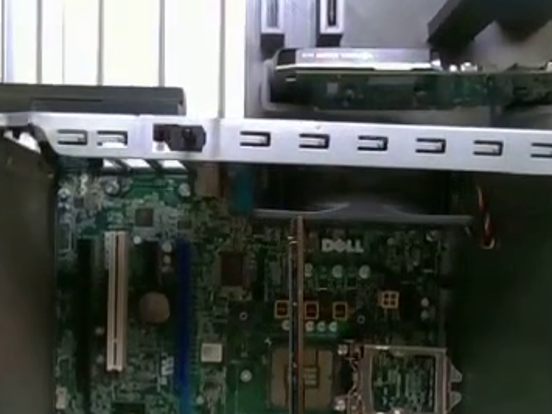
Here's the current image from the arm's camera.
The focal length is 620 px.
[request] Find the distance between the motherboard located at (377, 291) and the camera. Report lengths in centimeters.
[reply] 38.9 cm
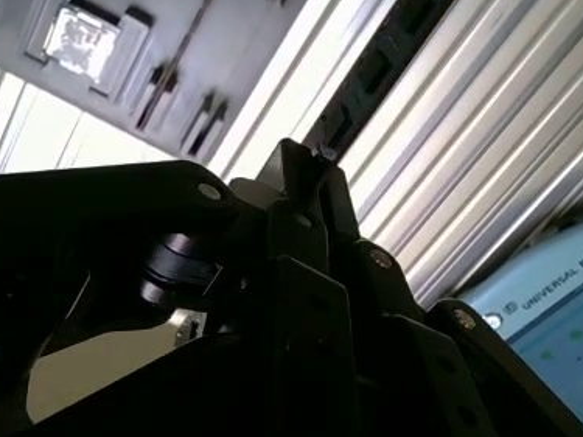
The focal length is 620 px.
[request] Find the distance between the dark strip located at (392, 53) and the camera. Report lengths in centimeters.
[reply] 14.3 cm
